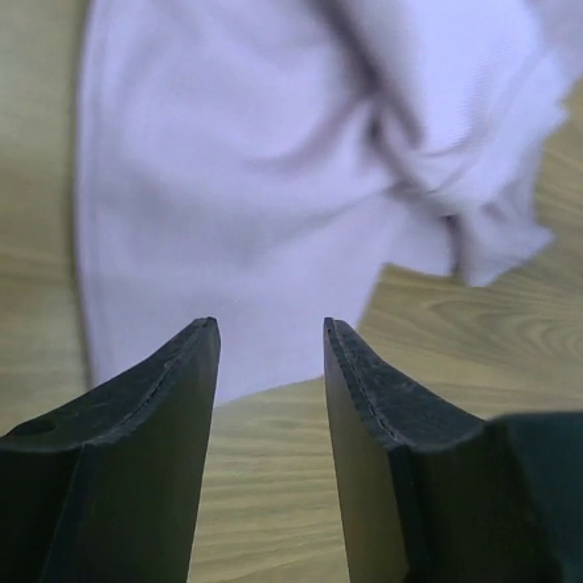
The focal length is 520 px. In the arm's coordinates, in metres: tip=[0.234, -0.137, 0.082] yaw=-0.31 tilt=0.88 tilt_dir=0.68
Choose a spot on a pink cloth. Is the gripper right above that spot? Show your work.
Pink cloth: pixel (308, 116)
Going straight down, the gripper lands at: (174, 285)
Offset right in the picture ≈ 0.058 m
Offset up in the picture ≈ 0.068 m
Picture right, in the arm's axes = (cos(yaw), sin(yaw)) = (cos(-0.31), sin(-0.31)) = (0.952, -0.305)
Picture up, in the arm's axes = (-sin(yaw), cos(yaw)) = (0.305, 0.952)
Move = offset right × picture right + offset up × picture up = 0.058 × (0.952, -0.305) + 0.068 × (0.305, 0.952) = (0.076, 0.047) m
New position = tip + move = (0.234, -0.137) + (0.076, 0.047) = (0.310, -0.090) m
Length of the move = √(0.076² + 0.047²) = 0.089 m
Lined up (within 0.02 m)? 0.089 ≥ 0.02, so no
